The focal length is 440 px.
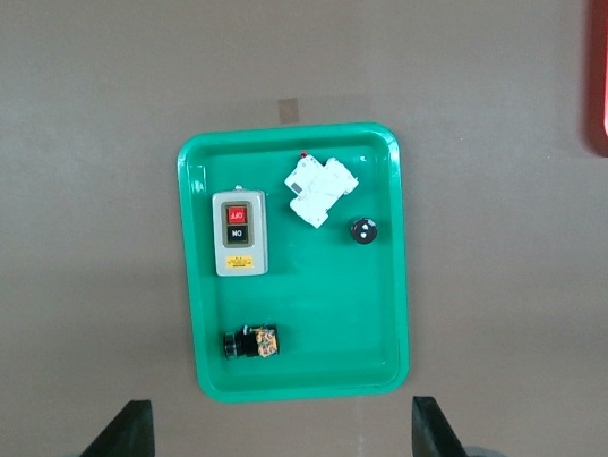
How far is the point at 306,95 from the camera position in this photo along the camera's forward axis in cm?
54.1

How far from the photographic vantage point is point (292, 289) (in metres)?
0.558

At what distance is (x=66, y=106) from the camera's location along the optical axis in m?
0.549

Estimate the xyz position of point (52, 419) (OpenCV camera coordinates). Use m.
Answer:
(-0.336, 0.255, 0.582)

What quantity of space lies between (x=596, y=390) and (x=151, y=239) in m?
0.613

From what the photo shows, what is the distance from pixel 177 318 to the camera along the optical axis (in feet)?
1.859

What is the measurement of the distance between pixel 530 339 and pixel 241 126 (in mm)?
459

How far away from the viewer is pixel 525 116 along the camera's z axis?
0.537 metres

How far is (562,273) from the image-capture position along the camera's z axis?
0.551 metres

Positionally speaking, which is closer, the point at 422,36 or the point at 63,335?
the point at 422,36

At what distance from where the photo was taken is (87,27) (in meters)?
0.540

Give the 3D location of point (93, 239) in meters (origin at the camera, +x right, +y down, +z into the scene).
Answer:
(-0.268, 0.015, 0.561)

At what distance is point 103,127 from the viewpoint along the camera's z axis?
550mm

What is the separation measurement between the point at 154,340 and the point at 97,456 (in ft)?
1.590

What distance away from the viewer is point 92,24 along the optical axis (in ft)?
1.772

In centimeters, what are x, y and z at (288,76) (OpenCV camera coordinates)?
(-1.9, -18.5, 53.9)

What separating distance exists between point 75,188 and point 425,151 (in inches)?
17.34

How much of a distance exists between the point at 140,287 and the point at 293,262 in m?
0.200

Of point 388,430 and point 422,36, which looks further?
point 388,430

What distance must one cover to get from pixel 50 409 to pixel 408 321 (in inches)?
19.25
